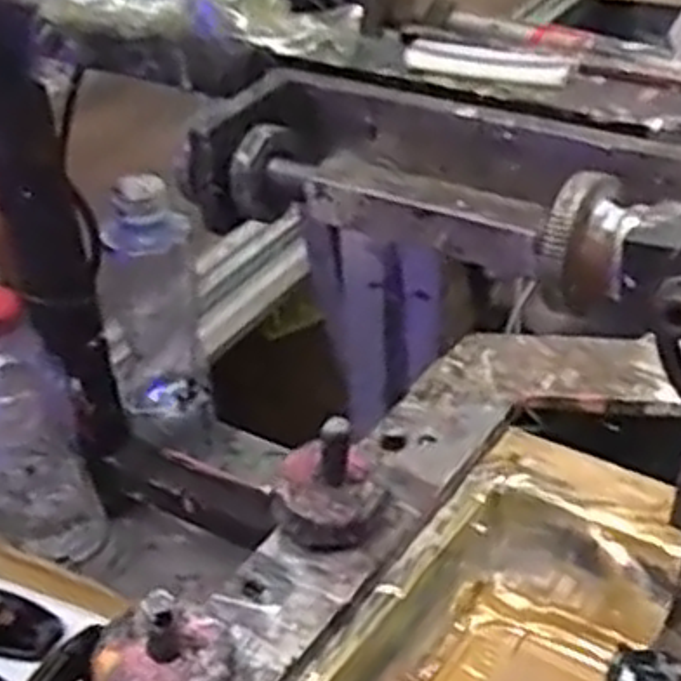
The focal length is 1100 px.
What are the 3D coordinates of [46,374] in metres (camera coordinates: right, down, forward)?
(-0.187, 0.023, 0.698)

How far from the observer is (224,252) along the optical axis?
3.780 feet

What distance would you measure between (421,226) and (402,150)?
56 mm

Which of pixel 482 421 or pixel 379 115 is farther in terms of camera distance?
pixel 379 115

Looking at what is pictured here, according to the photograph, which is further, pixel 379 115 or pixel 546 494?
pixel 379 115

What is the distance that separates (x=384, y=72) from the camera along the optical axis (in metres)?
0.46

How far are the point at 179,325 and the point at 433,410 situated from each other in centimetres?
43.4

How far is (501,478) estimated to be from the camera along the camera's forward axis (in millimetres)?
319

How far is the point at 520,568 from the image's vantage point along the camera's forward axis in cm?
31.1

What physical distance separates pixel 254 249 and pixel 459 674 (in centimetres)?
89.4

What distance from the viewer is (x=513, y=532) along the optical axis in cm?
31.8

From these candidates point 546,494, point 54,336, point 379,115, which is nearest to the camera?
point 546,494

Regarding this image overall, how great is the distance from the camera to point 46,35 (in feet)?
1.75

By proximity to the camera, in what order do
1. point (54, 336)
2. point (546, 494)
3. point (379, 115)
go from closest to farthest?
point (546, 494) → point (379, 115) → point (54, 336)

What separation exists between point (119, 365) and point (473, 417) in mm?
450

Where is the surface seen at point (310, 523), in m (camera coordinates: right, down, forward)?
(-0.008, 0.049, 0.285)

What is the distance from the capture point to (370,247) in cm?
48.6

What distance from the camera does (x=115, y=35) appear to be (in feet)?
1.72

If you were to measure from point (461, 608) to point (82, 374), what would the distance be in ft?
1.55

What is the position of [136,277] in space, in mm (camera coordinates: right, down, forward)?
(-131, -39, 712)

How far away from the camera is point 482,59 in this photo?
1.466 feet

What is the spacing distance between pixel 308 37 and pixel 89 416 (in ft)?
1.17
